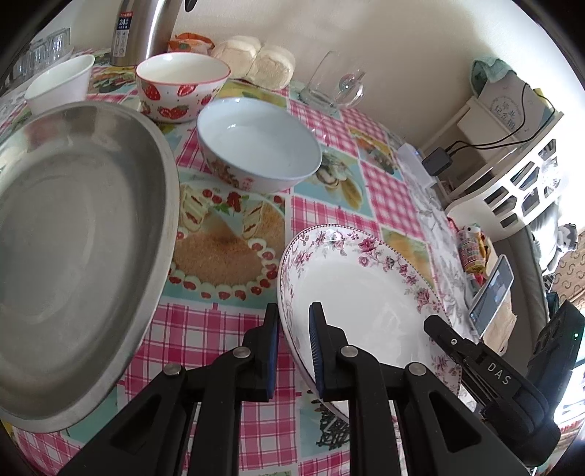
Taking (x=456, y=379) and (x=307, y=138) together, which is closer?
(x=456, y=379)

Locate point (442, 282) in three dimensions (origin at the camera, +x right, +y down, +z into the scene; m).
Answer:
(0.248, 0.050, 0.305)

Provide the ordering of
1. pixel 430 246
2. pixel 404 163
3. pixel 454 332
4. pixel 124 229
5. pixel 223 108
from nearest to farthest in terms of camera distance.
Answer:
pixel 124 229, pixel 454 332, pixel 223 108, pixel 430 246, pixel 404 163

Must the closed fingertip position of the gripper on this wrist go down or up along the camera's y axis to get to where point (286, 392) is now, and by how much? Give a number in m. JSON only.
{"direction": "down", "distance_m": 0.069}

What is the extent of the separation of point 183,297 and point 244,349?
0.284 ft

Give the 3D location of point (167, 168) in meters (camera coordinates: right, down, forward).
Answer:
(-0.073, -0.049, 0.111)

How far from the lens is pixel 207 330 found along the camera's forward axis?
14.1cm

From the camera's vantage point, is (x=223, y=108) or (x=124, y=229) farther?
(x=223, y=108)

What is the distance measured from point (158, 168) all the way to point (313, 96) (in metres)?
0.37

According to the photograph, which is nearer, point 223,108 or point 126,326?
point 126,326

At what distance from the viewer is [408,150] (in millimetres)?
436

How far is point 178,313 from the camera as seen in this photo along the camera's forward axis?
0.14m

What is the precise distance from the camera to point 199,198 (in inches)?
7.11

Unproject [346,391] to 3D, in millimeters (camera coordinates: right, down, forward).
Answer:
(19, 48, 65)

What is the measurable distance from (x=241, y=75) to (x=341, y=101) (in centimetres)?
18.6

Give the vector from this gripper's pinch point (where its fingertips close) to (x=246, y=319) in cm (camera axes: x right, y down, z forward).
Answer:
(-3.3, 1.4, 2.6)

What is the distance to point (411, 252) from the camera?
28.7cm

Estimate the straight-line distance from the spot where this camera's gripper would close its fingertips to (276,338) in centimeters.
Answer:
3.8

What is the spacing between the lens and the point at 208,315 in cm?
14.6

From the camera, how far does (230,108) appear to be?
17.8cm

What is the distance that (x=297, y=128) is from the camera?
0.20 metres

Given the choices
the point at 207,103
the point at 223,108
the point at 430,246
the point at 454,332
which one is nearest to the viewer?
the point at 454,332

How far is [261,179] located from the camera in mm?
150

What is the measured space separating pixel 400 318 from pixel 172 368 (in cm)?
17.9

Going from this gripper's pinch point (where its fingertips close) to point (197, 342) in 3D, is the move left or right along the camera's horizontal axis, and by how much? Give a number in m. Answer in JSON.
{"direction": "left", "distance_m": 0.063}

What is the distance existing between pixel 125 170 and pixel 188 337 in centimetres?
12.7

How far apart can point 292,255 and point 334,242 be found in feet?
0.17
